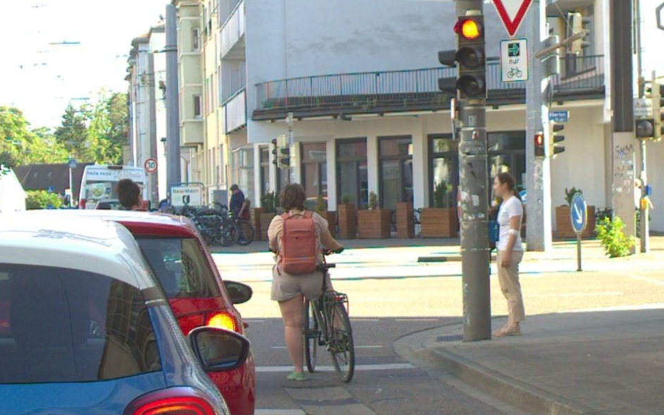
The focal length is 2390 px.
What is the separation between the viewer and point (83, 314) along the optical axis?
571cm

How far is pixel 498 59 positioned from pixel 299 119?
21.3 feet

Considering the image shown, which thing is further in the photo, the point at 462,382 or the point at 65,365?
the point at 462,382

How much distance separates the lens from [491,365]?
790 inches

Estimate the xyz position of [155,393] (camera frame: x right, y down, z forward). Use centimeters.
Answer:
(-43, 45, 576)

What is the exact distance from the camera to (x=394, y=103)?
6774cm

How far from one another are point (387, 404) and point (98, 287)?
12.5 meters

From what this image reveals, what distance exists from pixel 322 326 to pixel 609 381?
345 centimetres

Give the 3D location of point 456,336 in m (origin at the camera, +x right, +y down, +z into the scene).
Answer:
(1.31, 1.35, 25.32)

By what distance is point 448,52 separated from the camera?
74.4 metres

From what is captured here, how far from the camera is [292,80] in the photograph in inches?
2918

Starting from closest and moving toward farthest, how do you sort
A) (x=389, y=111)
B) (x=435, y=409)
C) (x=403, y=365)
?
(x=435, y=409), (x=403, y=365), (x=389, y=111)

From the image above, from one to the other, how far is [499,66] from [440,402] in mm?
56825

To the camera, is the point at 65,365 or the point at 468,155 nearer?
the point at 65,365

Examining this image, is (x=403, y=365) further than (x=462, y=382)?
Yes

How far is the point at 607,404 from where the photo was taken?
52.1ft

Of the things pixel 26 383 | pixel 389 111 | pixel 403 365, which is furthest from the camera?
pixel 389 111

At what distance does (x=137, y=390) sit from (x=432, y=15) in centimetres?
6894

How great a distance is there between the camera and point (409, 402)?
60.6ft

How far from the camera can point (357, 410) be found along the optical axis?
17997 mm

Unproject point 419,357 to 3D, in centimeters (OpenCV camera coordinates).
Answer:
(83, 142, 2276)

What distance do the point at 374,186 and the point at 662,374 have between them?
56325 millimetres

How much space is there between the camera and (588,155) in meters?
67.9
